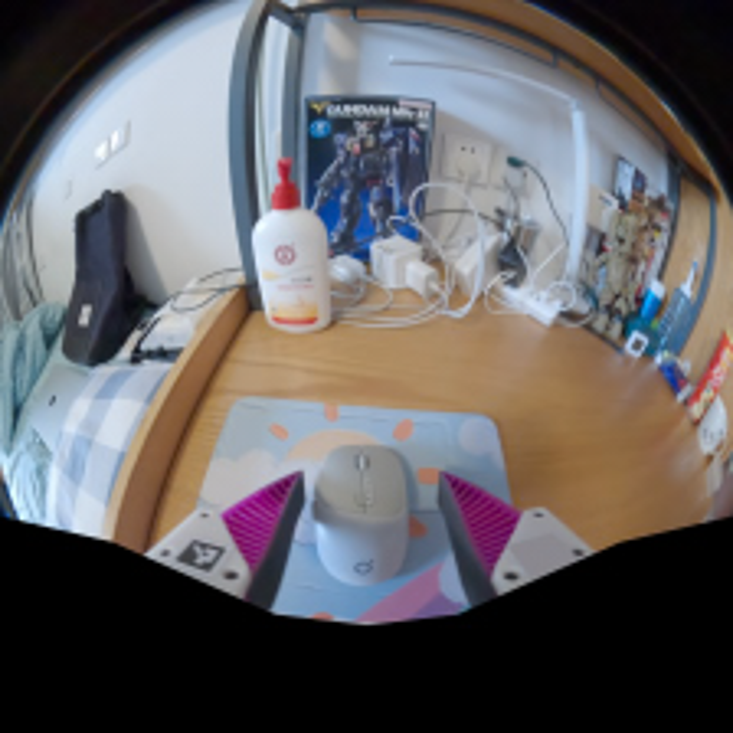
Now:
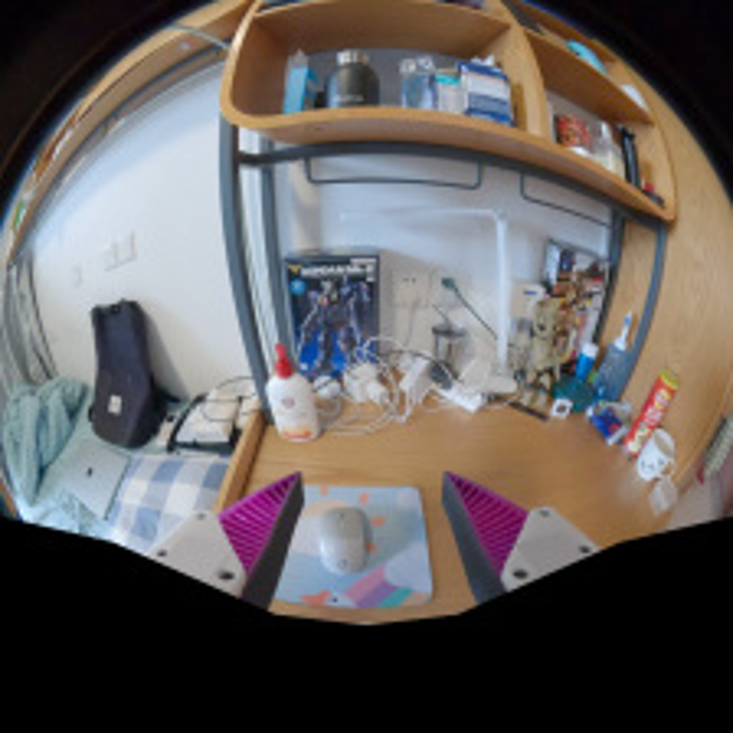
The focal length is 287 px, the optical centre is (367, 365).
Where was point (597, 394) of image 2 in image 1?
[660, 343]
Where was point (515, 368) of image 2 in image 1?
[586, 285]
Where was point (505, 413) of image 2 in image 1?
[580, 336]
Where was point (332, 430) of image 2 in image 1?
[350, 319]
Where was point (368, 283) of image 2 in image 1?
[419, 130]
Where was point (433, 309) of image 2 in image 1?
[495, 190]
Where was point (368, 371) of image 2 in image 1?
[408, 246]
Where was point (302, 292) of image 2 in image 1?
[326, 135]
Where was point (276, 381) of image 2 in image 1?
[270, 218]
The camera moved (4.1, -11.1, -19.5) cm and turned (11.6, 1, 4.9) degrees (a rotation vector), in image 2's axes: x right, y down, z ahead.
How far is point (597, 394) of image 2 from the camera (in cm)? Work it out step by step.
In image 1: (660, 343)
Lens distortion: too large to triangulate
Depth by eye: about 58.4 cm
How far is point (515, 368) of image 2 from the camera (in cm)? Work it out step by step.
In image 1: (586, 285)
Lens distortion: too large to triangulate
Depth by eye: about 64.4 cm
